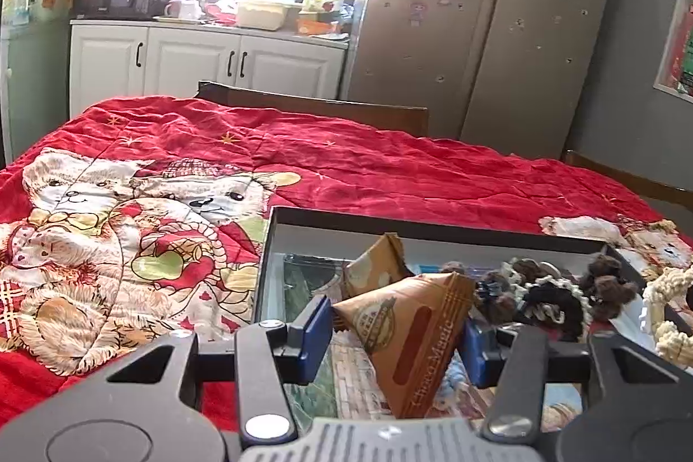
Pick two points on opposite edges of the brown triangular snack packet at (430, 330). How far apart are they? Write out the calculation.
Physical size ~ 3.7 cm
Edge pixels: (372, 364), (469, 309)
Size in pixels = sqrt((469 - 372)**2 + (364 - 309)**2) = 112 px
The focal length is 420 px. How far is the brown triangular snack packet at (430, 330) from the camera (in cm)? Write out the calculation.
Depth = focal length * physical size / size in pixels = 420 * 3.7 / 112 = 13.9 cm
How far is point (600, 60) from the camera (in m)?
1.498
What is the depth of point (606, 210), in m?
0.572
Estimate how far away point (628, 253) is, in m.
0.462
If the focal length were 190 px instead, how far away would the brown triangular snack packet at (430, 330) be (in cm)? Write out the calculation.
Depth = focal length * physical size / size in pixels = 190 * 3.7 / 112 = 6.3 cm
